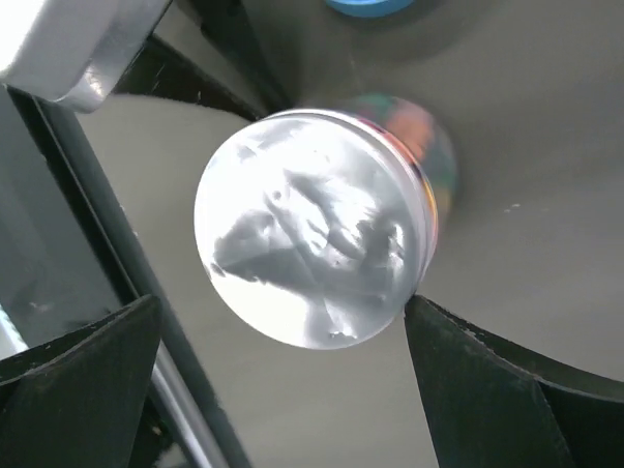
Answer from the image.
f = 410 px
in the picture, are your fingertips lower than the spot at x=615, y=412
no

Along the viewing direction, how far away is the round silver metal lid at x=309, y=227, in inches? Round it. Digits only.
5

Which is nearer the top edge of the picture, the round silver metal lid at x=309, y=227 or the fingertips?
the round silver metal lid at x=309, y=227

